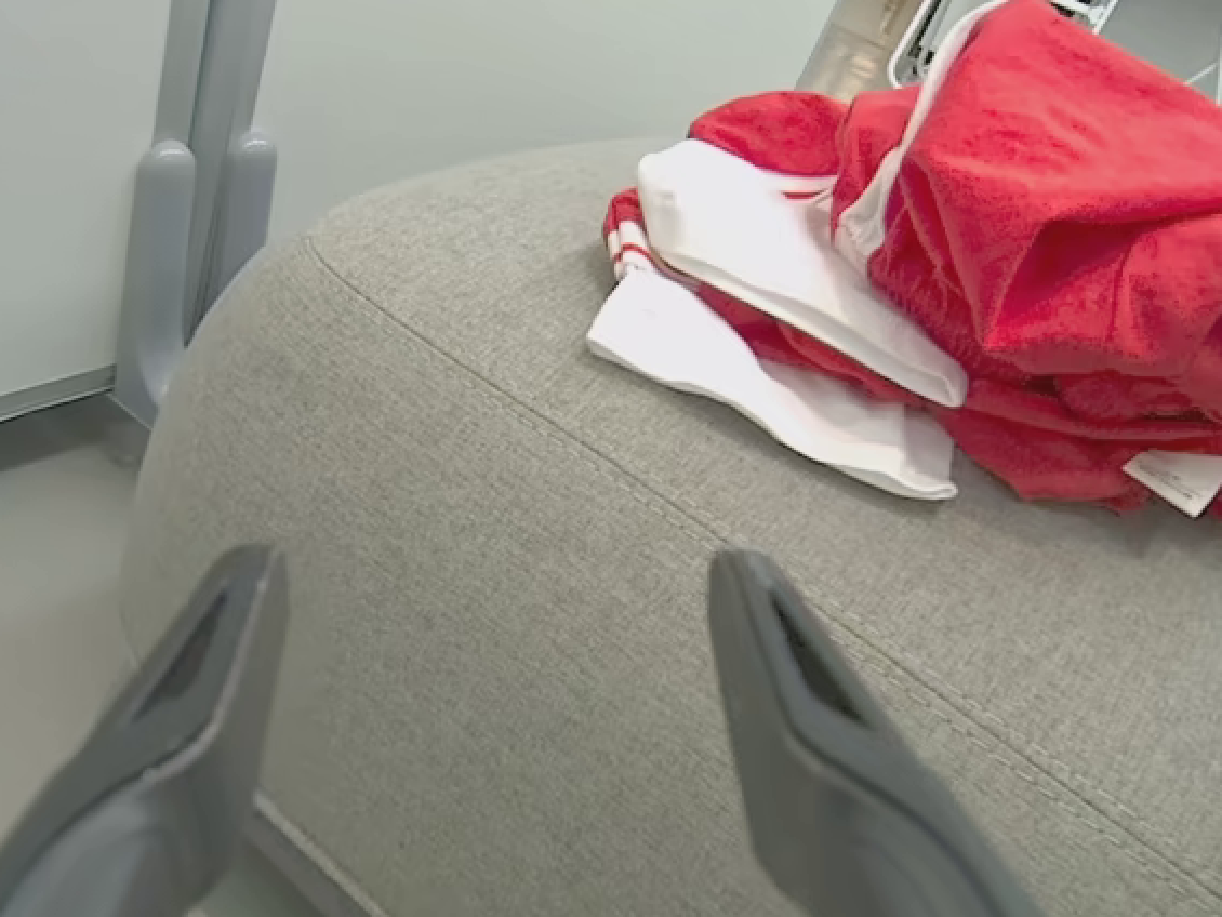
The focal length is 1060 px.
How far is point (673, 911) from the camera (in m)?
0.325
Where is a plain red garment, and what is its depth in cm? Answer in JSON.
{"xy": [1171, 301], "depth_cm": 27.5}
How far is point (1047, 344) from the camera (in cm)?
29.1
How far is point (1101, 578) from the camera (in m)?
0.320
